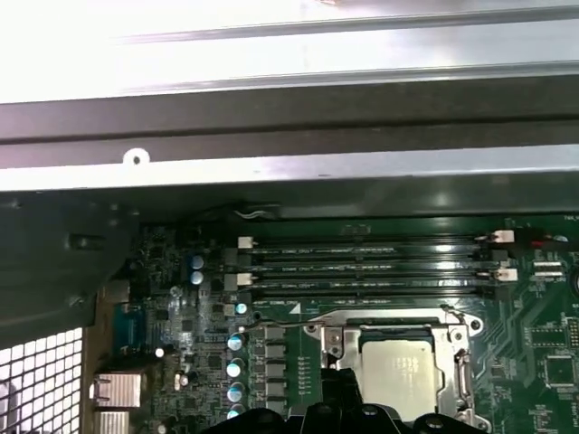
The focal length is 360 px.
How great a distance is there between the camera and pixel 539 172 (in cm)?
6.8

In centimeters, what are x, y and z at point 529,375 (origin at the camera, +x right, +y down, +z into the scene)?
(13.5, 8.8, 20.1)

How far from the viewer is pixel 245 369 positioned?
0.211m

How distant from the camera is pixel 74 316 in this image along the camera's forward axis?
0.579 ft

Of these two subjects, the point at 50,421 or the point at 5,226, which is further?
the point at 50,421

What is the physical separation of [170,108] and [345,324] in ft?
0.550

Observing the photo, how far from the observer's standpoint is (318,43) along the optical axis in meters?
0.257

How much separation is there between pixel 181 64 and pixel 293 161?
23.3 cm

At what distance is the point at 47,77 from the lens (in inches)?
10.56

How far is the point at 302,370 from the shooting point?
0.208m

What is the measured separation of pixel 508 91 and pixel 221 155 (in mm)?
57

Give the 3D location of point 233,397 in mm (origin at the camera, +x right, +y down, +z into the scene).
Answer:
(-32, 100, 202)

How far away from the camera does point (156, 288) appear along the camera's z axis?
0.722 feet

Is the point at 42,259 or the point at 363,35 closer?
the point at 42,259

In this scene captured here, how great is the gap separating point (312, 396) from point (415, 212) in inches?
4.74

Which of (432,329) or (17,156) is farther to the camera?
(432,329)

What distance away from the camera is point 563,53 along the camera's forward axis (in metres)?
0.246

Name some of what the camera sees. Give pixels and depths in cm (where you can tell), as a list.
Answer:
- cpu cover (343,355): 20.1 cm
- thin wire lever (289,322)
